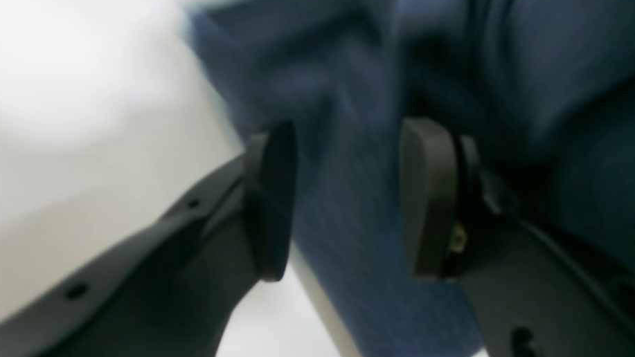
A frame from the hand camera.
Query: what depth is the point at (55, 139) at
No need to be exact. Tell me briefly.
Result: The camera is 6 inches from the point at (55, 139).
Query: what depth is the point at (220, 192) at
No need to be exact. Tell me briefly.
Result: The camera is 4 inches from the point at (220, 192).
Query: what depth is the point at (322, 114) at
No need to be exact. Tell me briefly.
Result: The camera is 5 inches from the point at (322, 114).
Query: what depth is the point at (198, 156) at
No need to be exact. Tell me briefly.
Result: The camera is 6 inches from the point at (198, 156).
Query: what depth is the point at (28, 48) at
No need to be exact. Tell me briefly.
Result: The camera is 6 inches from the point at (28, 48).
